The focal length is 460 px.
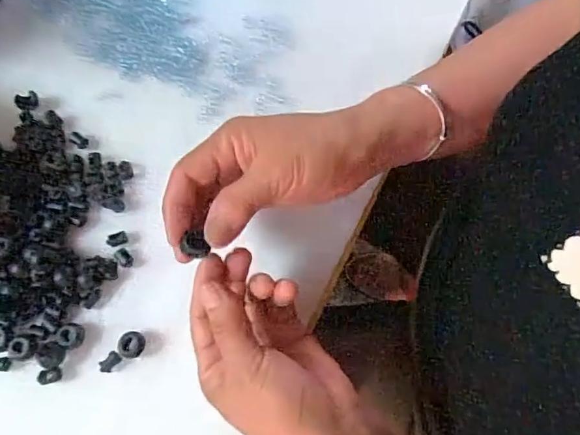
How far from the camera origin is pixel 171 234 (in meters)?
0.267

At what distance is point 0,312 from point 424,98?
32.3cm

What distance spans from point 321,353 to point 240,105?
209 millimetres

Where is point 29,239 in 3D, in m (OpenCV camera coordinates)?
(-0.189, 0.016, 0.340)

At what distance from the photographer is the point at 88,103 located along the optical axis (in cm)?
38.5

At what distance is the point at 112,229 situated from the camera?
0.351 meters

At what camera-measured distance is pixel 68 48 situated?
0.399 meters

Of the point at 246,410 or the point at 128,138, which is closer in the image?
the point at 246,410

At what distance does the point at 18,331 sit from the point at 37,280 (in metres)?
0.036

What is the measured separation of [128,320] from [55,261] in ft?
0.225

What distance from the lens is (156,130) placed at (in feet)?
1.233

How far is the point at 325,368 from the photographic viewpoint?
0.277 metres

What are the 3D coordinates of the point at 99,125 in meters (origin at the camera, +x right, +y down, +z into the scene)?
(-0.155, -0.075, 0.378)

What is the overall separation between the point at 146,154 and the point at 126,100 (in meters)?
0.053

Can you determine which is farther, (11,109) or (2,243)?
(11,109)

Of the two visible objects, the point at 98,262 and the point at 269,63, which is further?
the point at 269,63

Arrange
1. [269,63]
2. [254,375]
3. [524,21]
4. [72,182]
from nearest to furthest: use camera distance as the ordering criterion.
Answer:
[254,375]
[524,21]
[72,182]
[269,63]

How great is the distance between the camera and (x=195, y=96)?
0.384m

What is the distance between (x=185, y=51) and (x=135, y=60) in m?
0.043

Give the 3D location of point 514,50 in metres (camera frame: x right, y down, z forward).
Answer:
(0.152, -0.113, 0.310)

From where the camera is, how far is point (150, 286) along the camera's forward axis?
0.342 meters

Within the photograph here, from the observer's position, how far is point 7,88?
1.262 ft

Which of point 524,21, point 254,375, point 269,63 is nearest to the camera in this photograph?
point 254,375
